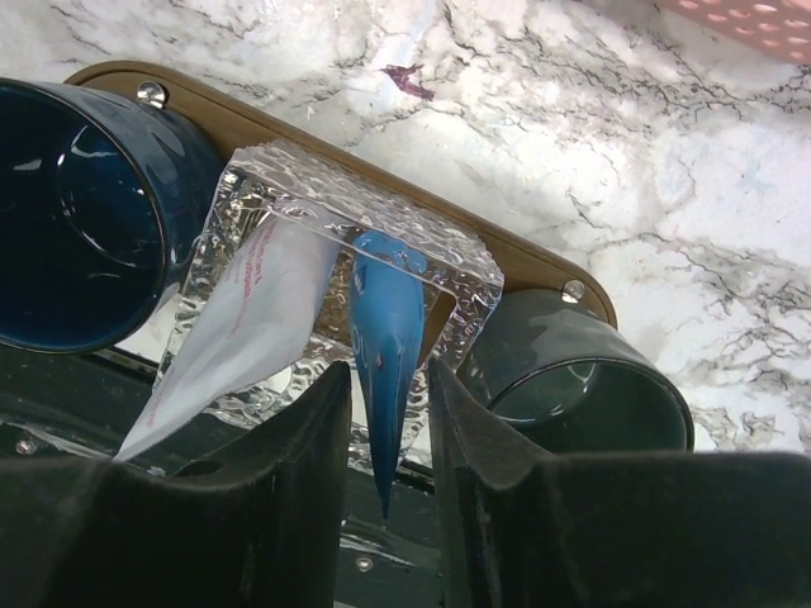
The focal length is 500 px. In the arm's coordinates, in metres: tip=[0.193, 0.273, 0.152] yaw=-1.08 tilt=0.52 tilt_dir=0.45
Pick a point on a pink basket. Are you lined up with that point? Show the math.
Pink basket: at (776, 25)
Going straight down, the gripper lands at: (389, 372)
Offset right in the picture ≈ 0.160 m
Offset up in the picture ≈ 0.106 m
Picture right, in the arm's axes = (cos(yaw), sin(yaw)) = (cos(-1.08), sin(-1.08)) = (0.471, -0.882)
Picture up, in the arm's axes = (-sin(yaw), cos(yaw)) = (0.882, 0.471)
Move = offset right × picture right + offset up × picture up = 0.160 × (0.471, -0.882) + 0.106 × (0.882, 0.471) = (0.169, -0.091) m
Target = tip + move = (0.193, 0.273) + (0.169, -0.091) = (0.362, 0.182) m
Distance to move = √(0.169² + (-0.091)²) = 0.192 m
Lined up (within 0.02 m)? 0.192 ≥ 0.02, so no
